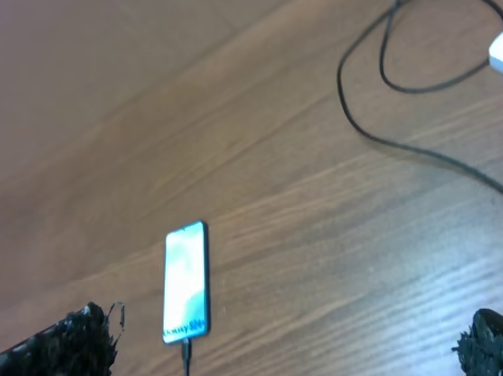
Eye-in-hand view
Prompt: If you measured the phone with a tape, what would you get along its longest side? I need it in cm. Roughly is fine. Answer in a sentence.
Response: My estimate is 16 cm.

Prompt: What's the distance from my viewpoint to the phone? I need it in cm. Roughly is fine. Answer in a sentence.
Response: The depth is 48 cm.

